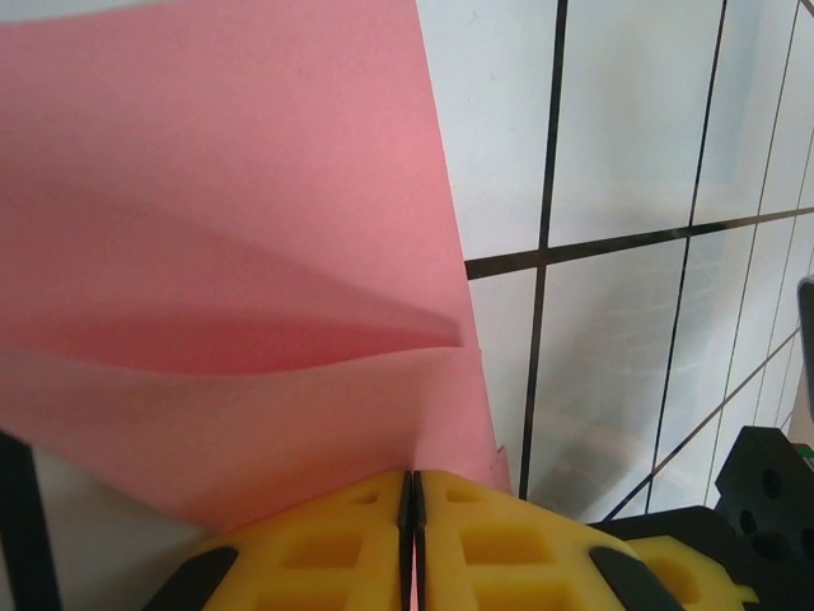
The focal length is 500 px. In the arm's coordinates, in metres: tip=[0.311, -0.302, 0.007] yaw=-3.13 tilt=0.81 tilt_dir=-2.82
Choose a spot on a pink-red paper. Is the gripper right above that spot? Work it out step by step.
Pink-red paper: at (238, 327)
Going straight down, the gripper lands at: (403, 486)
Offset right in the image ≈ -0.031 m
Offset up in the image ≈ 0.037 m
Image right, in the arm's axes = (cos(yaw), sin(yaw)) = (cos(-3.13), sin(-3.13)) = (-1.000, -0.012)
Image up, in the arm's axes = (-sin(yaw), cos(yaw)) = (0.012, -1.000)
Move = offset right · image right + offset up · image up = -0.031 · (-1.000, -0.012) + 0.037 · (0.012, -1.000) = (0.031, -0.037) m
Target = tip + move = (0.311, -0.302) + (0.031, -0.037) = (0.342, -0.339) m
Length of the move = √(0.031² + (-0.037)²) = 0.048 m
Lined up (within 0.02 m)? 0.048 ≥ 0.02, so no
